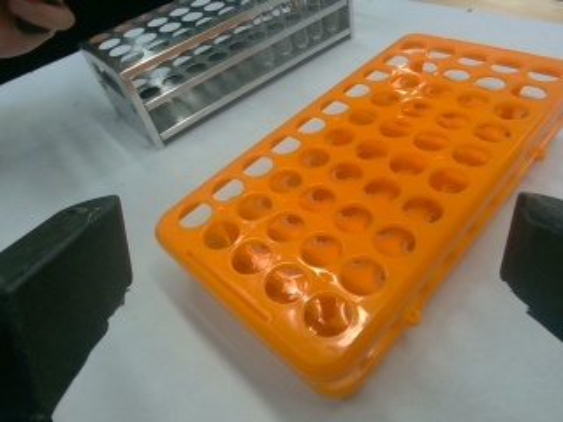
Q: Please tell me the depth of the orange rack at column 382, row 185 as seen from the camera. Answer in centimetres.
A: 19.2
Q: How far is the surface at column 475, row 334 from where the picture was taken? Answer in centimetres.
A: 17.8
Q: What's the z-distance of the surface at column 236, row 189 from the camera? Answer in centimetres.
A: 23.2
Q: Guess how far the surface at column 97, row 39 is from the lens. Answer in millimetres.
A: 334
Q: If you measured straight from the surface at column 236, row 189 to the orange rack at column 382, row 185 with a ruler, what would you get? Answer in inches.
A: 3.4
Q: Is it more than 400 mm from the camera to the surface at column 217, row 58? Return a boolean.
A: false
